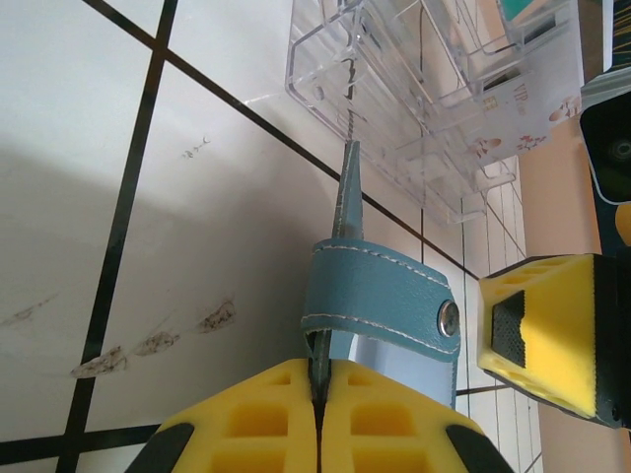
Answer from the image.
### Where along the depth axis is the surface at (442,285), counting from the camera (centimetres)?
That's 9.4 centimetres.

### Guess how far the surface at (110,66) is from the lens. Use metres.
The depth is 0.096 metres.

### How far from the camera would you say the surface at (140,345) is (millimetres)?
Looks like 95 millimetres.

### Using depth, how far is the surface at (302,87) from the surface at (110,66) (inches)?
Estimated: 3.3 inches.

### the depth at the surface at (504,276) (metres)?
Looks like 0.145 metres.

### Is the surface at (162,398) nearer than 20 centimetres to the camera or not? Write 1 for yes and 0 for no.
1

